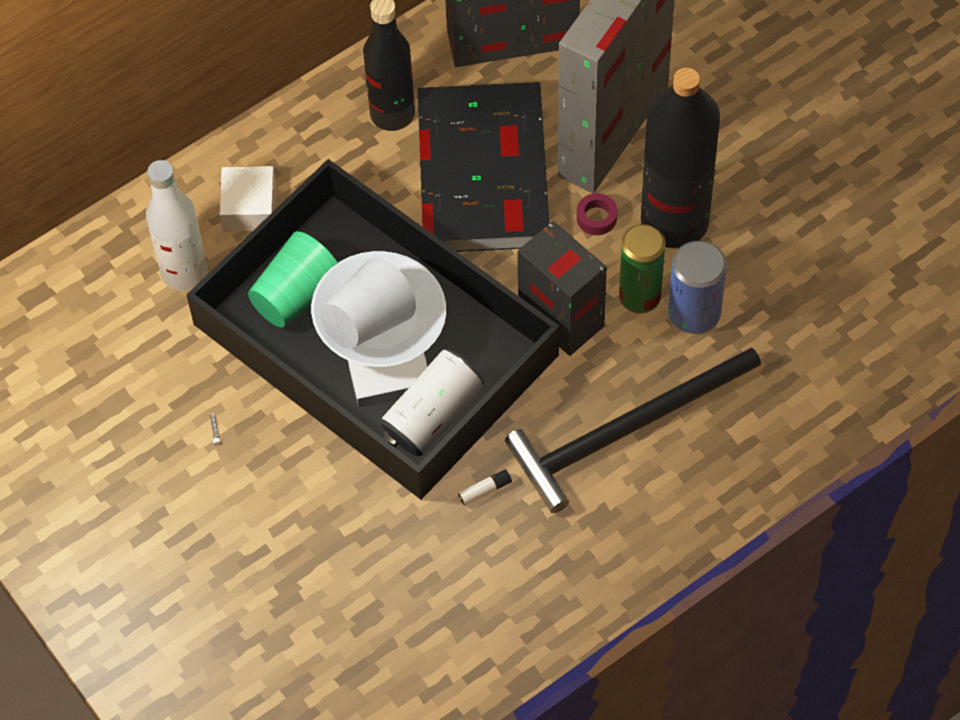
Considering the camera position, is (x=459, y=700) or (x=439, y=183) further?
(x=439, y=183)

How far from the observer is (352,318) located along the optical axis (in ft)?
10.005

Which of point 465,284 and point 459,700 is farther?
point 465,284

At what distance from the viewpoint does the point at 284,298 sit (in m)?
3.145

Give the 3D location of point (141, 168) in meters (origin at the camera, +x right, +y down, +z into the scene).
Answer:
(-0.484, -0.274, 3.662)

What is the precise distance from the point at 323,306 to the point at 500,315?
24.8 cm

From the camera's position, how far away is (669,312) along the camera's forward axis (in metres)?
3.192

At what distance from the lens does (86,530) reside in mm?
3080

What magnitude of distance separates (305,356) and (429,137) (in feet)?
1.125

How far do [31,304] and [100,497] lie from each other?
292 mm

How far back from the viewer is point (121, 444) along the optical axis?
3135 mm

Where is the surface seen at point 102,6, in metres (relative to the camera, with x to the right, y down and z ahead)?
(-0.490, -0.459, 3.329)

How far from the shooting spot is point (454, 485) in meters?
3.098

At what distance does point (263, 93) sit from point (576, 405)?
0.843 m

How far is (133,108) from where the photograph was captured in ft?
11.616

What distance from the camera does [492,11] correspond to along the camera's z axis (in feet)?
10.833
